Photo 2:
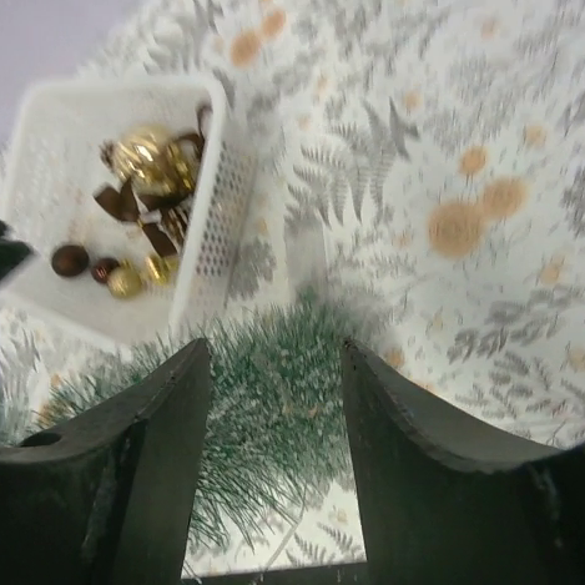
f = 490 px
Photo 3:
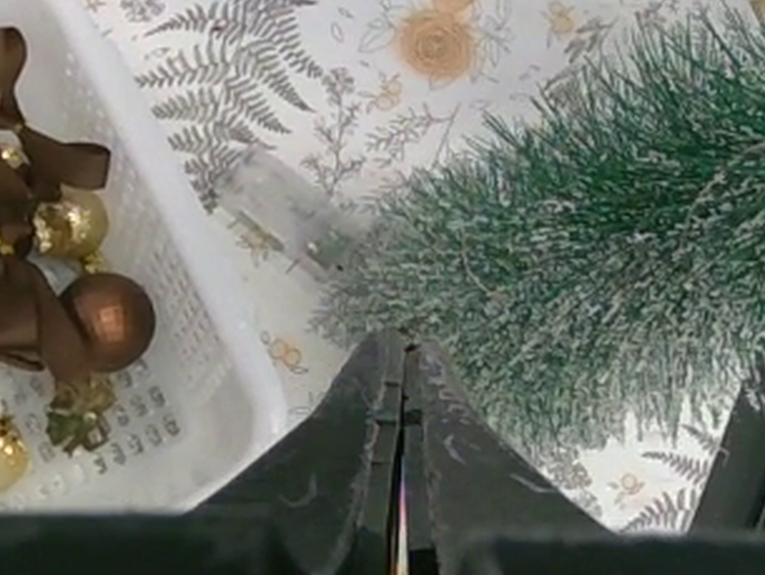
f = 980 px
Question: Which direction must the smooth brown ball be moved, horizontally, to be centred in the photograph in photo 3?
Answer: right

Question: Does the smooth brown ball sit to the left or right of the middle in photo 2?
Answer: left

